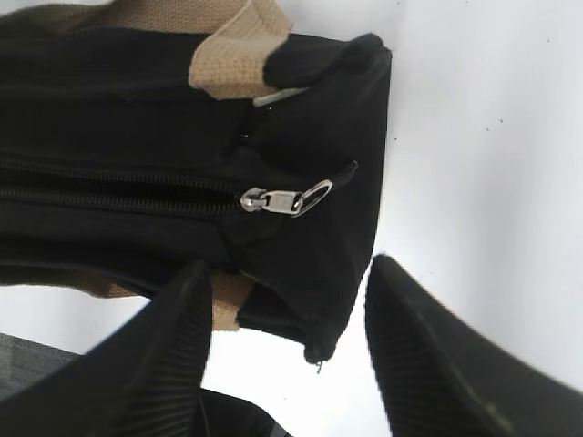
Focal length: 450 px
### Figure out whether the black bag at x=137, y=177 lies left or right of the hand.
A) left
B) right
A

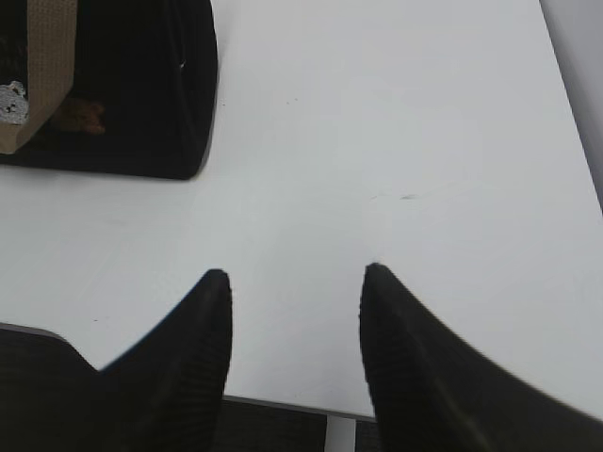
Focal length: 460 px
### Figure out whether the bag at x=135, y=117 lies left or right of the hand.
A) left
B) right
A

